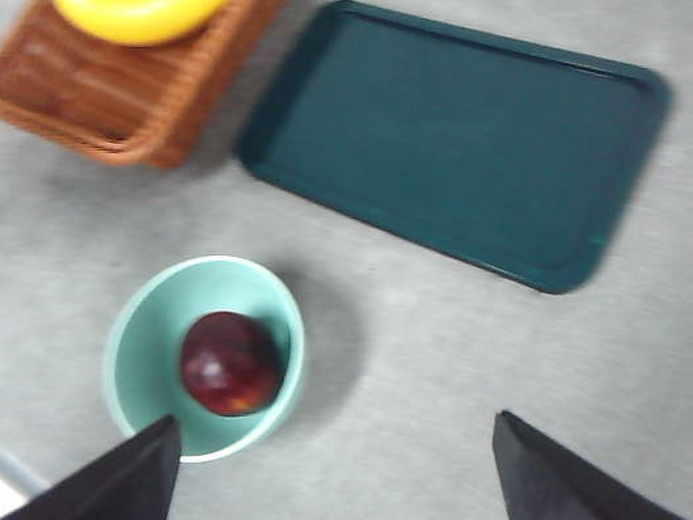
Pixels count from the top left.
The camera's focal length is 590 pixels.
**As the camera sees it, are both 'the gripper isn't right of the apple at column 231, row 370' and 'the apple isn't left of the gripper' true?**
No.

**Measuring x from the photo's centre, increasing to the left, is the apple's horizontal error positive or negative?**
Positive.

